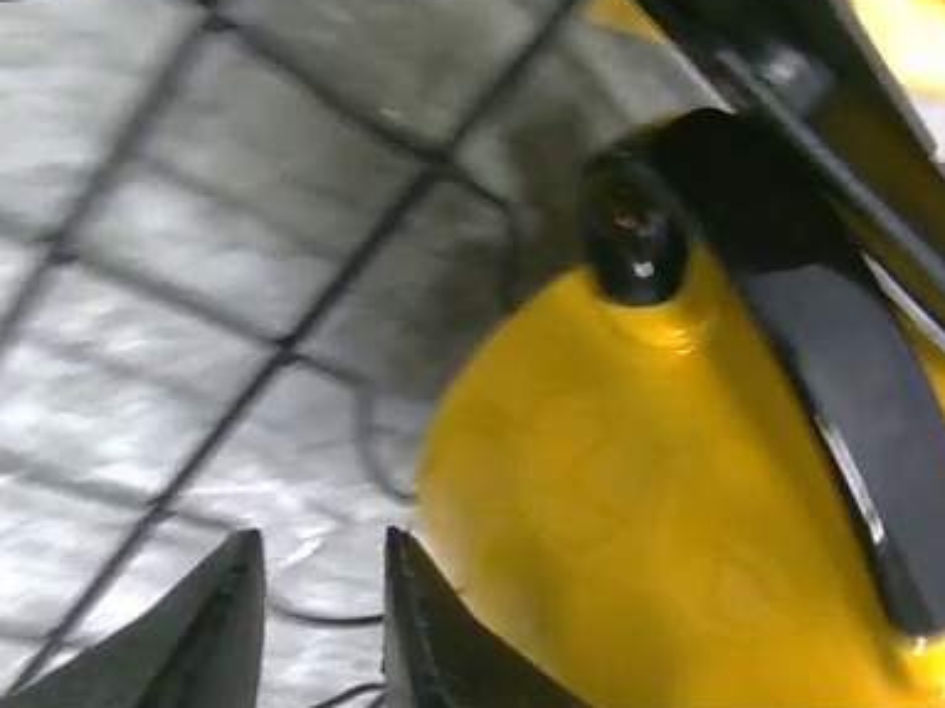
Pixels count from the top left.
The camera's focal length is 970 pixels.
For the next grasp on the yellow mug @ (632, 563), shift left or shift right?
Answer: For the yellow mug @ (632, 563), it's right.
